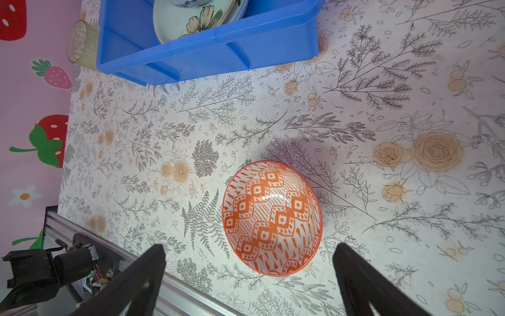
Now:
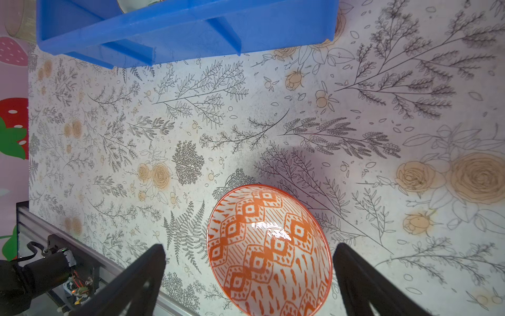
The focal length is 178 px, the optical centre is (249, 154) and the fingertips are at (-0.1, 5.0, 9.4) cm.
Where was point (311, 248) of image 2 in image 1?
[308, 216]
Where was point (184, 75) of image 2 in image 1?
[204, 88]
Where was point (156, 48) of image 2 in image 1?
[182, 68]
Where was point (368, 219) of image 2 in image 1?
[354, 192]
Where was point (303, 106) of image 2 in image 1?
[299, 106]
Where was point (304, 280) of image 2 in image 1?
[302, 242]
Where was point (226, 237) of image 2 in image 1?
[238, 213]
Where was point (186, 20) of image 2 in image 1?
[212, 44]
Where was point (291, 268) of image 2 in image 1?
[292, 237]
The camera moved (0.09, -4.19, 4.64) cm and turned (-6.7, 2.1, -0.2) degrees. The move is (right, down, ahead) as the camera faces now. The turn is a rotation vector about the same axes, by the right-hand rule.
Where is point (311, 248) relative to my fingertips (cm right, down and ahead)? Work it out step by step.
Same point in image 1: (308, 216)
Lens distortion: small
Without the rotation = (308, 216) rotated by (6.7, -2.1, 0.2) degrees = (299, 193)
Parallax in y = 193 − 248 = -55 px
Pixels from centre = 193 − 154 = 39 px
Depth = (focal length × move down − pixels from centre × move ahead) ÷ parallax = (178 × (-4.19) − 39 × 4.64) ÷ (-55) = (-745.82 − 180.96) ÷ (-55) = -926.78 ÷ (-55) = 16.9 cm
Right of the camera ≈ 5.9 cm
Down from the camera ≈ 8.4 cm
Offset = (right, down, depth) − fingertips = (5.9, 8.4, 16.9) − (-0.1, 5.0, 9.4) = (6.0, 3.4, 7.5) cm
If I closed now, would that point be between the fingertips? no
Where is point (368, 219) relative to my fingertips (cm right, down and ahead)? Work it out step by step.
Same point in image 1: (354, 192)
Lens distortion: small
Without the rotation = (354, 192) rotated by (6.7, -2.1, 0.2) degrees = (344, 170)
Parallax in y = 170 − 219 = -49 px
Pixels from centre = 170 − 154 = 16 px
Depth = (focal length × move down − pixels from centre × move ahead) ÷ parallax = (178 × (-4.19) − 16 × 4.64) ÷ (-49) = (-745.82 − 74.24) ÷ (-49) = -820.06 ÷ (-49) = 16.7 cm
Right of the camera ≈ 11.2 cm
Down from the camera ≈ 5.8 cm
Offset = (right, down, depth) − fingertips = (11.2, 5.8, 16.7) − (-0.1, 5.0, 9.4) = (11.3, 0.8, 7.3) cm
If I closed now, would that point be between the fingertips? no
